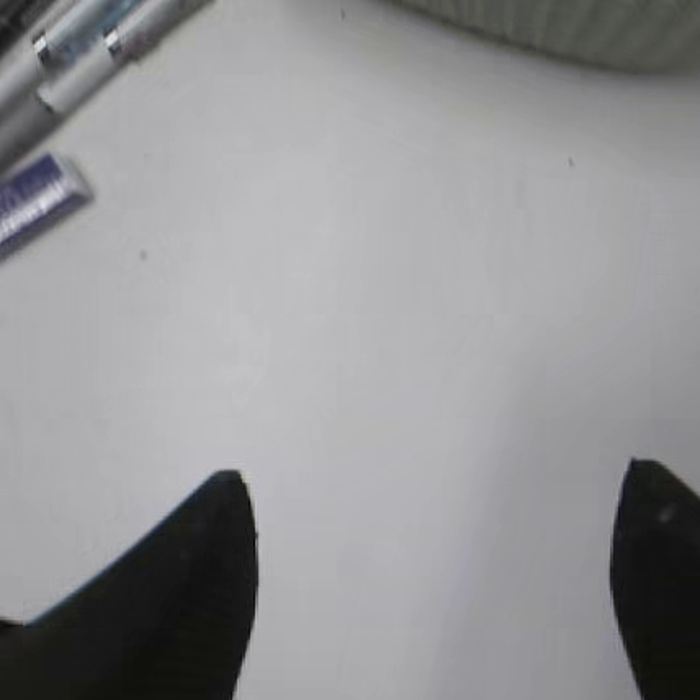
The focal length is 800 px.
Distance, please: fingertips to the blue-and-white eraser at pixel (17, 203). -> About 245 millimetres.
